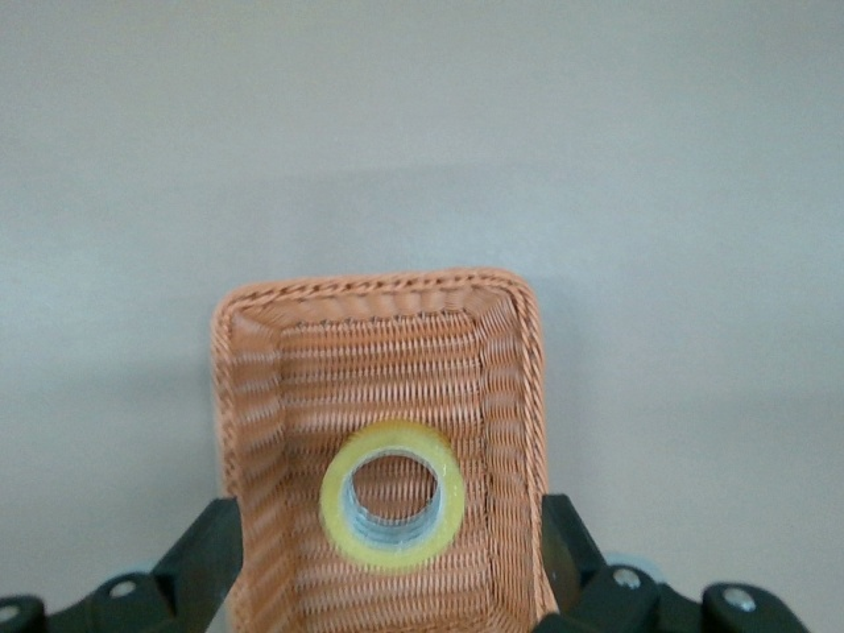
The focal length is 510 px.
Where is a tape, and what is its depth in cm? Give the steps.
Pixel: (394, 554)
Edge pixels: (392, 421), (392, 569)
Size in the image = 569 − 421 = 148 px
Physical size ≈ 11.5 cm
Depth = focal length × physical size / size in the image = 510 × 11.5 / 148 = 39.6 cm
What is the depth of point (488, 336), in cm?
42.6
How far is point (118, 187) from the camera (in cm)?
42.8
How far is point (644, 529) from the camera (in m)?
0.447
